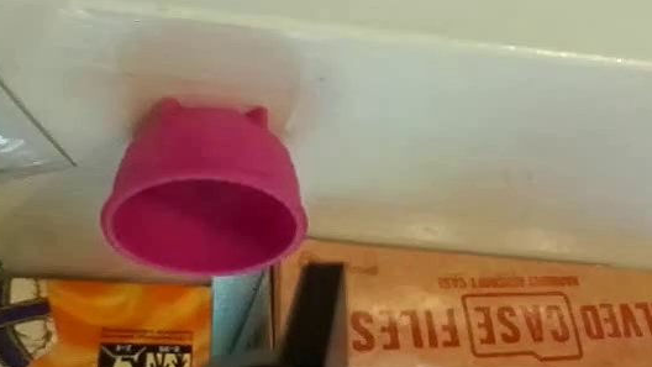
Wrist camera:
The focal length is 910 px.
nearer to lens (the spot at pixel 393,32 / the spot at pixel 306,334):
the spot at pixel 306,334
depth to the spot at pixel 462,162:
31.3cm
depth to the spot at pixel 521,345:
34.8cm
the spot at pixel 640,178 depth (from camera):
32.7cm
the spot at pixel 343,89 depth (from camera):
27.8cm
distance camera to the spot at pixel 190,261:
29.9cm
